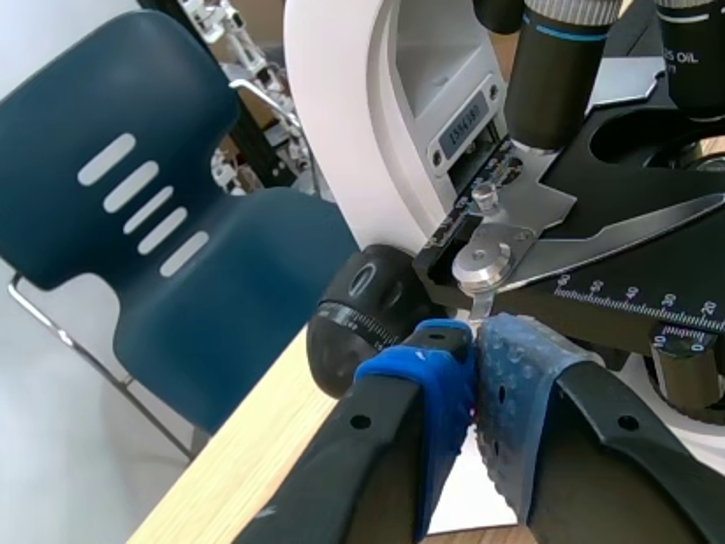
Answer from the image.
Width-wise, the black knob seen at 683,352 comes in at 1.4 cm.
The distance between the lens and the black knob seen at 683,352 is 16.2 cm.
